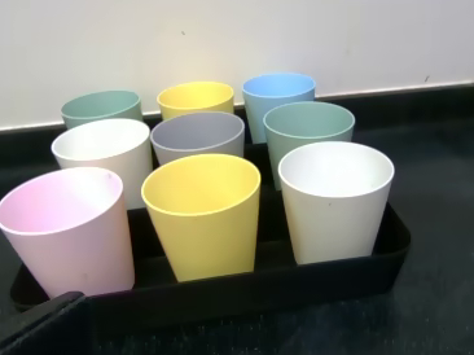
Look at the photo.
Q1. The black tray or the pink cup near column 67, row 229, farther from camera?
A1. The black tray

Q2. What's the camera depth reading for the yellow cup near column 201, row 215? Round it.
A2. 24 cm

Q3. How wide does the hand have to open to take the yellow cup near column 201, row 215? Round it.
A3. 6 cm

Q4. how wide is the white cup near column 337, row 201, more than 10 cm? True or false?
A4. False

Q5. Find the depth of the white cup near column 337, row 201. Round it.
A5. 25 cm

